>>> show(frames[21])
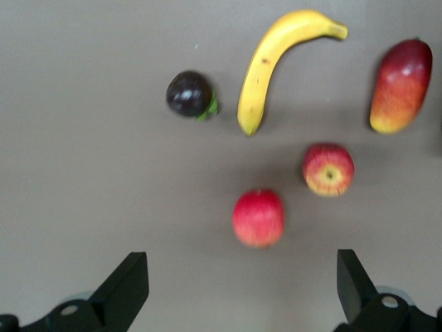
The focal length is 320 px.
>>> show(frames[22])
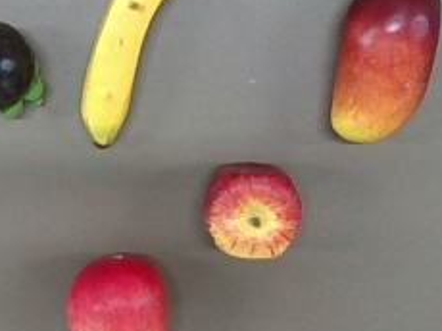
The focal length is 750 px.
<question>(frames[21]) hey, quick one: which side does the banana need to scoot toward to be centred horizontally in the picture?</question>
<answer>Left</answer>
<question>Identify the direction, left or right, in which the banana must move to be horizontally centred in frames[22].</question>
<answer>Right</answer>
